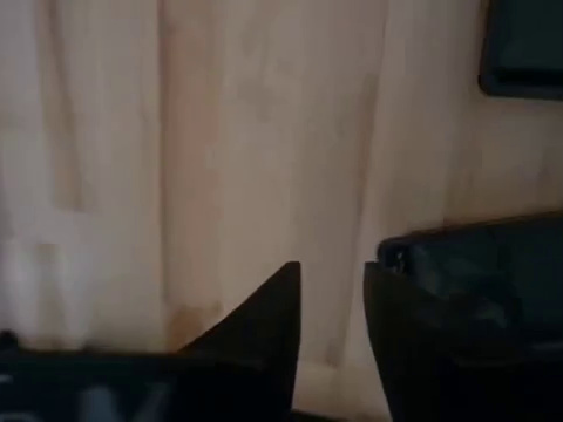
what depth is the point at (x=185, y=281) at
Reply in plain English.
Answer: I'd estimate 27.4 centimetres.
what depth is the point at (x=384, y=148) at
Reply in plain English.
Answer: I'd estimate 22.5 centimetres.
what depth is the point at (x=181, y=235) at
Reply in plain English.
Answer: I'd estimate 26.5 centimetres.
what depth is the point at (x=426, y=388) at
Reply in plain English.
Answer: I'd estimate 6.5 centimetres.
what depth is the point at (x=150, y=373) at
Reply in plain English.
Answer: I'd estimate 3.4 centimetres.
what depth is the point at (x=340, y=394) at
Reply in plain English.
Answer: I'd estimate 27.4 centimetres.
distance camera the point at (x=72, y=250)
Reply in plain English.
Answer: About 28.5 centimetres.
